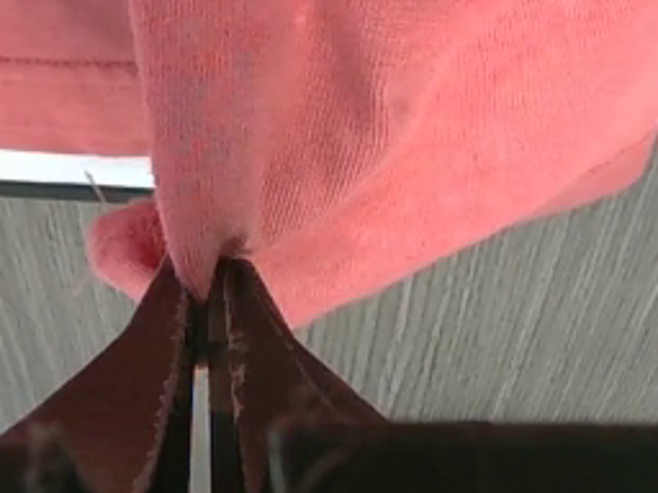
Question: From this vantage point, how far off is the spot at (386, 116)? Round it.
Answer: 7 in.

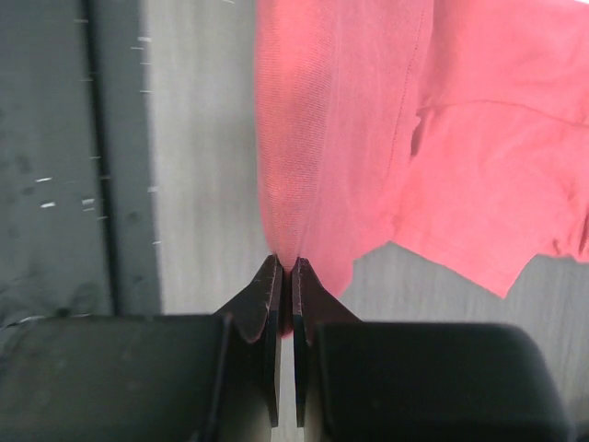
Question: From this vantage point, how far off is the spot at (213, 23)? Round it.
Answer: 10 in.

